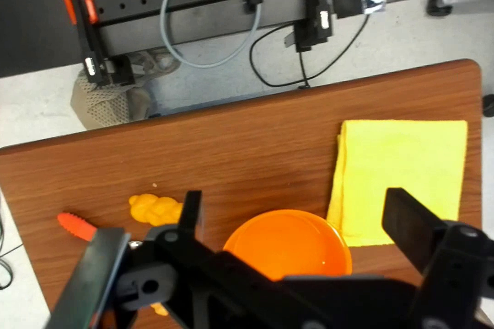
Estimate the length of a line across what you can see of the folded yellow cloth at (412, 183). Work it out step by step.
Real span ≈ 15.4 cm
Opposite edges: (332, 183), (462, 184)
Apparent span = √((462 − 332)² + (184 − 183)²) = 130 px
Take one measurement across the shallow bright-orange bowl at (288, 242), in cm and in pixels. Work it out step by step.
Real span ≈ 14.2 cm
Opposite edges: (222, 249), (343, 240)
Apparent span = √((343 − 222)² + (249 − 240)²) = 121 px
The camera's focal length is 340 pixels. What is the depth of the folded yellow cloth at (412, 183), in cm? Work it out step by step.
Depth = focal length × real span / apparent span = 340 × 15.4 / 130 = 40.3 cm
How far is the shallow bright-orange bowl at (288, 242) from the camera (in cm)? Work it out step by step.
Depth = focal length × real span / apparent span = 340 × 14.2 / 121 = 39.9 cm
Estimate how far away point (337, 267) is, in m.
0.409
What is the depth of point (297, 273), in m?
0.439
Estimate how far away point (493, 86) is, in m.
1.128
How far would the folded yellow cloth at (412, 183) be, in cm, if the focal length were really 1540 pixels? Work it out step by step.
Depth = focal length × real span / apparent span = 1540 × 15.4 / 130 = 182.4 cm
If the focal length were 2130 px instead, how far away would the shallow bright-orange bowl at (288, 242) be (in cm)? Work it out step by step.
Depth = focal length × real span / apparent span = 2130 × 14.2 / 121 = 250.0 cm
